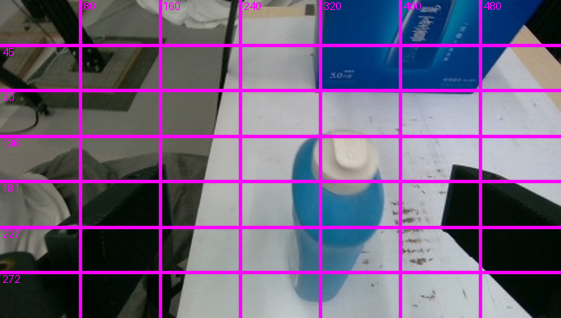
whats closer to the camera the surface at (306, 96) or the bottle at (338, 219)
The bottle at (338, 219)
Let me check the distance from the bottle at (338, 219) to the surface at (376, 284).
17.4 centimetres
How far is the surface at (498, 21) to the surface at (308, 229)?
37.9 centimetres
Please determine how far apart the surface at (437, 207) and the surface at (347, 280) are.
14.0 centimetres
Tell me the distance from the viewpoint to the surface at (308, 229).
15.6 centimetres
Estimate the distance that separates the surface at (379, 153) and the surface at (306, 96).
14.3 centimetres
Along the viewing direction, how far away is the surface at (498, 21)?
35.0 centimetres
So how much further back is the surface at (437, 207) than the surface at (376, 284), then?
4.9 centimetres
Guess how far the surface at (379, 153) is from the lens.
37.8 centimetres
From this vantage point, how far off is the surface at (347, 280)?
28.5 centimetres
